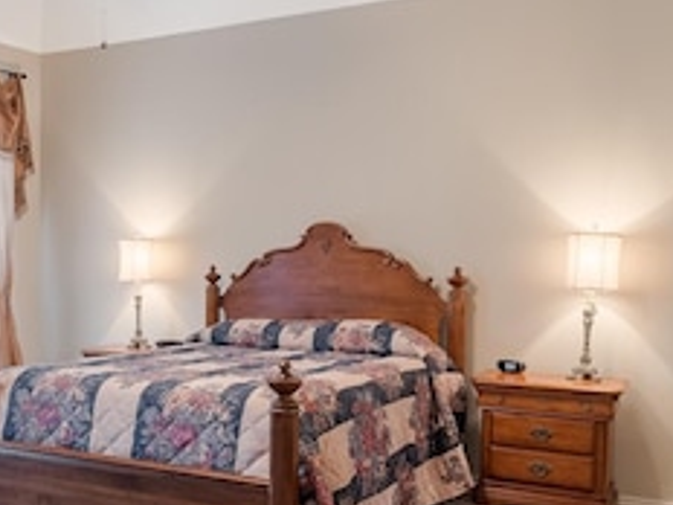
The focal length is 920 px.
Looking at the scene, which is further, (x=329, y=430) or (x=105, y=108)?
(x=105, y=108)

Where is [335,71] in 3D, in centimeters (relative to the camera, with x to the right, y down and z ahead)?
(-3, -105, 541)

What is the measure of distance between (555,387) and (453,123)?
1527 millimetres

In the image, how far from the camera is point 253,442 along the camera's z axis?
312 centimetres

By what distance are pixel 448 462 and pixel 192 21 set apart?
311 cm

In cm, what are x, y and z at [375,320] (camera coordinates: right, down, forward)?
(19, 37, 515)

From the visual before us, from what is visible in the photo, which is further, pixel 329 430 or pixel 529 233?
pixel 529 233

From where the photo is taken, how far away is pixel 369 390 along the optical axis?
3.87 metres

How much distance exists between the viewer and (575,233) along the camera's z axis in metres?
4.77

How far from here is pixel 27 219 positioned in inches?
241

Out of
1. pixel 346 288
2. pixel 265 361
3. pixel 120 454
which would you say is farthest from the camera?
pixel 346 288

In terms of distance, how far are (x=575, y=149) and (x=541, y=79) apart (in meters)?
0.41

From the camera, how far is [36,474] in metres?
3.42

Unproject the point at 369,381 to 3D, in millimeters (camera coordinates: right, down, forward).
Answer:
(121, 541, 3937)

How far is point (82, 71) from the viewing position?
6.10m

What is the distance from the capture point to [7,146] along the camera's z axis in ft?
19.1

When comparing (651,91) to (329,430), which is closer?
(329,430)

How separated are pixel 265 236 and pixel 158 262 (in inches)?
30.6

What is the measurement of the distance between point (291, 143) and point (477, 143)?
1.10 meters

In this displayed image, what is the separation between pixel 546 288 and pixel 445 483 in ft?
3.80

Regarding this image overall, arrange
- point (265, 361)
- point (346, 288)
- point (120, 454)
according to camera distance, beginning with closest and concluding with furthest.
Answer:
1. point (120, 454)
2. point (265, 361)
3. point (346, 288)

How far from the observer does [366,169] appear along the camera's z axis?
210 inches

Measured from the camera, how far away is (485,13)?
5.06 m
